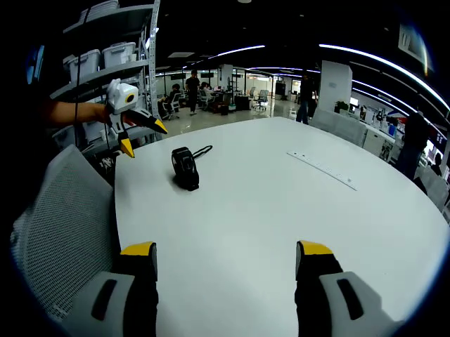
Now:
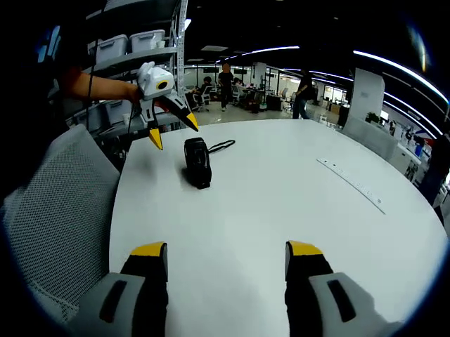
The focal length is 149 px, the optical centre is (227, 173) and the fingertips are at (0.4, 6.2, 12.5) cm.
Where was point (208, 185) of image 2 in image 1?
[197, 188]
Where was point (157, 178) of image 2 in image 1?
[149, 188]
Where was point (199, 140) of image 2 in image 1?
[185, 149]
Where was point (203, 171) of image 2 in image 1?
[191, 176]
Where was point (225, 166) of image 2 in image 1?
[209, 170]
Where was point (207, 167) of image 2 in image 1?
[195, 172]
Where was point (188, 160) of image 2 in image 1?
[177, 167]
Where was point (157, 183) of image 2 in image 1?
[151, 192]
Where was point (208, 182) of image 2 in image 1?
[197, 186]
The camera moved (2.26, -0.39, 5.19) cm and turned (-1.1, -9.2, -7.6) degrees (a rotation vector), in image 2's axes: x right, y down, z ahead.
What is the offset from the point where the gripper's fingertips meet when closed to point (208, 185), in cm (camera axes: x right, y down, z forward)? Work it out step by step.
Same point in image 1: (197, 188)
Lens distortion: small
With the camera's turn undone = (197, 188) rotated by (1.1, 9.2, 7.6) degrees = (220, 182)
Shift in x = 220 - 208 = 12 px
Pixels from centre = 220 - 227 = -7 px
Depth = (focal length × move right - pixels from centre × move ahead) / shift = (149 × 2.26 - (-7) × 5.19) / 12 = (336.74 - (-36.33)) / 12 = 373.07 / 12 = 31.1 cm
Right of the camera ≈ -4.1 cm
Down from the camera ≈ 2.4 cm
From the fingertips = (right, down, depth) - fingertips = (-4.1, 2.4, 31.1) - (0.4, 6.2, 12.5) = (-4.5, -3.8, 18.6) cm
Between the fingers? no
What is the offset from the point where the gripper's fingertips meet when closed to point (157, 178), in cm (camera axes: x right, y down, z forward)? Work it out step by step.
Same point in image 1: (149, 188)
Lens distortion: too large to triangulate
Depth ≈ 32.7 cm
Right of the camera ≈ -16.8 cm
Down from the camera ≈ 1.2 cm
From the fingertips = (right, down, depth) - fingertips = (-16.8, 1.2, 32.7) - (0.4, 6.2, 12.5) = (-17.2, -5.0, 20.2) cm
Between the fingers? no
